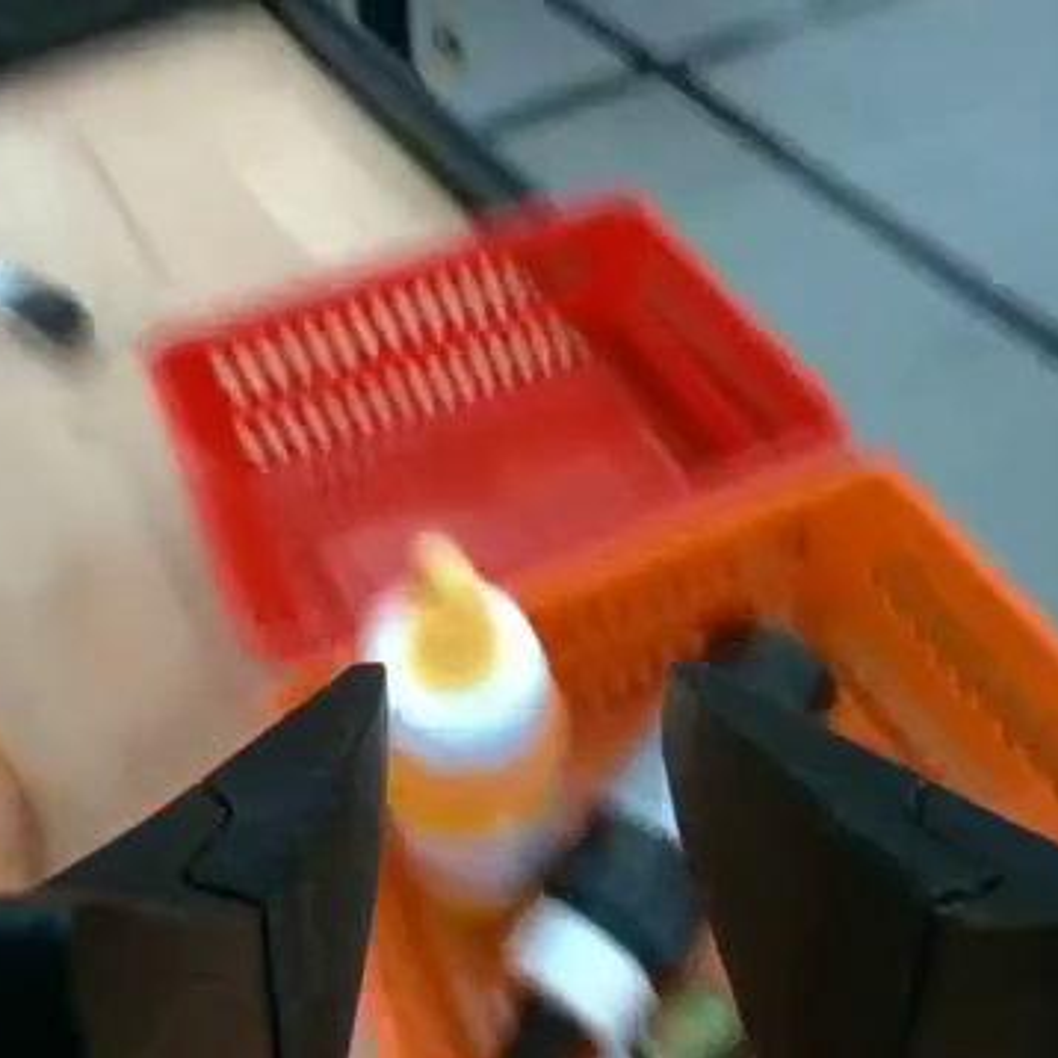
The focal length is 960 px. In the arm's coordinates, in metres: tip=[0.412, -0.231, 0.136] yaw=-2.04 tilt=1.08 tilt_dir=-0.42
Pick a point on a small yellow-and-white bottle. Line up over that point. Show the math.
Small yellow-and-white bottle: at (456, 710)
Going straight down, the gripper lands at: (529, 971)
Offset right in the image ≈ -0.009 m
Offset up in the image ≈ 0.016 m
Image right, in the arm's axes = (cos(yaw), sin(yaw)) = (cos(-2.04), sin(-2.04)) = (-0.452, -0.892)
Image up, in the arm's axes = (-sin(yaw), cos(yaw)) = (0.892, -0.452)
Move = offset right × image right + offset up × image up = -0.009 × (-0.452, -0.892) + 0.016 × (0.892, -0.452) = (0.018, 0.001) m
Goal = tip + move = (0.412, -0.231) + (0.018, 0.001) = (0.430, -0.230) m
Distance to move = √(0.018² + 0.001²) = 0.018 m
Lined up before the move (within 0.02 m)? 0.018 < 0.02, so yes
